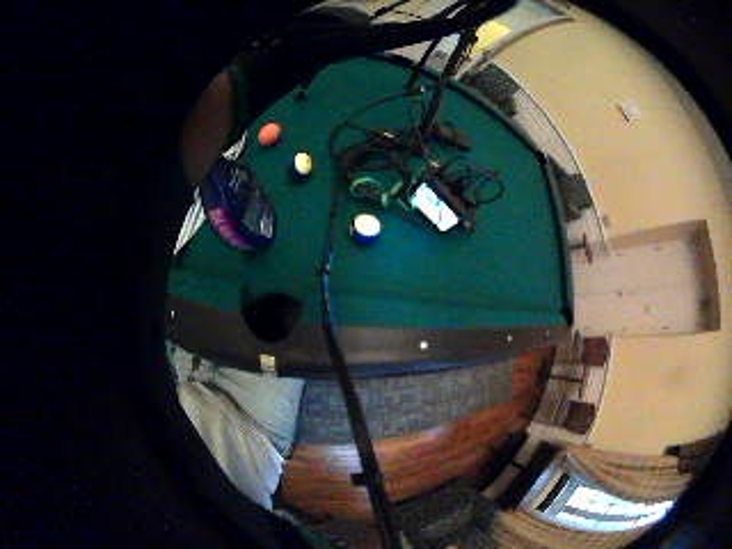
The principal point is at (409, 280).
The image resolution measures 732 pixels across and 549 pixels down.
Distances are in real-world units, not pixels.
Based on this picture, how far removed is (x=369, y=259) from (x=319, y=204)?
0.162 m

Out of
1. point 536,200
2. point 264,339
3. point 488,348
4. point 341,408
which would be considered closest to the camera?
point 264,339

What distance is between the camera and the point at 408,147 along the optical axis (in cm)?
40.2

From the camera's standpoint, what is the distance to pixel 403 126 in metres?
0.431

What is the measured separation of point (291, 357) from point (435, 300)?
32.0cm

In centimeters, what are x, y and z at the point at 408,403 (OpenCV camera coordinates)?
(-1.3, 106.8, 129.9)

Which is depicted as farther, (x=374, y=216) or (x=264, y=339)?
(x=374, y=216)

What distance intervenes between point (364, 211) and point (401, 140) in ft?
0.829

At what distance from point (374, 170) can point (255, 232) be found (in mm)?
305

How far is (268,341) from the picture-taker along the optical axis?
22.4cm

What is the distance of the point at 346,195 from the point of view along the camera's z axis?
34.5cm

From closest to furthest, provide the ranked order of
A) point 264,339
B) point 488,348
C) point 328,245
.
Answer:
point 264,339, point 328,245, point 488,348

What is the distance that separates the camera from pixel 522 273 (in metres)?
0.536

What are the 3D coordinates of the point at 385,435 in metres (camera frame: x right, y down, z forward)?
(-0.215, 1.369, 1.175)

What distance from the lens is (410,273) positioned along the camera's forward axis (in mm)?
383

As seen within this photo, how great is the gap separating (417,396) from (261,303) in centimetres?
150.5

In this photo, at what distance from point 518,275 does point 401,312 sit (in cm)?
43.3

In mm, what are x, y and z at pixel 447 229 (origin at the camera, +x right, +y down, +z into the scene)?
(96, -131, 432)

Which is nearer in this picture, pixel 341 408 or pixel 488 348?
pixel 488 348

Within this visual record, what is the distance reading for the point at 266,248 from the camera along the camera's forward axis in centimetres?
27.2

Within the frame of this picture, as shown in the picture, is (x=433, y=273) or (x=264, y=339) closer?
(x=264, y=339)

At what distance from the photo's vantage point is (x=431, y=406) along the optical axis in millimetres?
1357

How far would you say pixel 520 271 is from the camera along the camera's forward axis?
53.1 centimetres
